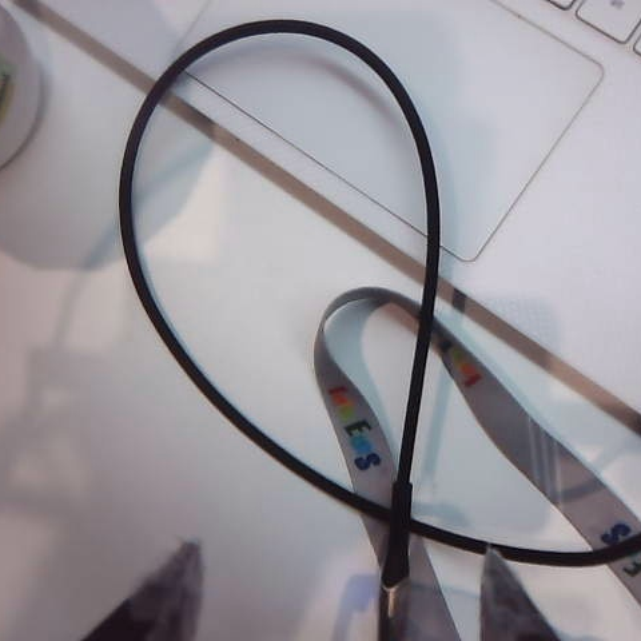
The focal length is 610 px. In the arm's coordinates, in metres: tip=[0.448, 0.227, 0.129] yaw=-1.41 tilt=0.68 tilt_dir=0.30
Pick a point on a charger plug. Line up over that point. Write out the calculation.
Charger plug: at (394, 590)
Spot straight below the gripper: (400, 482)
Offset right in the image ≈ -0.002 m
Offset up in the image ≈ -0.030 m
Image right, in the arm's axes = (cos(yaw), sin(yaw)) = (cos(-1.41), sin(-1.41)) = (0.160, -0.987)
Image up, in the arm's axes = (-sin(yaw), cos(yaw)) = (0.987, 0.160)
Move = offset right · image right + offset up · image up = -0.002 · (0.160, -0.987) + (-0.030) · (0.987, 0.160) = (-0.030, -0.003) m
Goal = tip + move = (0.448, 0.227) + (-0.030, -0.003) = (0.418, 0.224) m
Length of the move = √((-0.030)² + (-0.003)²) = 0.030 m
Lined up to begin with (within 0.02 m)? 0.030 ≥ 0.02, so no
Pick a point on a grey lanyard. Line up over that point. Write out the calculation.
Grey lanyard: at (350, 426)
Spot straight below the gripper: (400, 482)
Offset right in the image ≈ -0.016 m
Offset up in the image ≈ 0.016 m
Image right, in the arm's axes = (cos(yaw), sin(yaw)) = (cos(-1.41), sin(-1.41)) = (0.160, -0.987)
Image up, in the arm's axes = (-sin(yaw), cos(yaw)) = (0.987, 0.160)
Move = offset right · image right + offset up · image up = -0.016 · (0.160, -0.987) + 0.016 · (0.987, 0.160) = (0.013, 0.018) m
Goal = tip + move = (0.448, 0.227) + (0.013, 0.018) = (0.461, 0.245) m
Length of the move = √(0.013² + 0.018²) = 0.022 m
Lined up to begin with (within 0.02 m)? 0.022 ≥ 0.02, so no
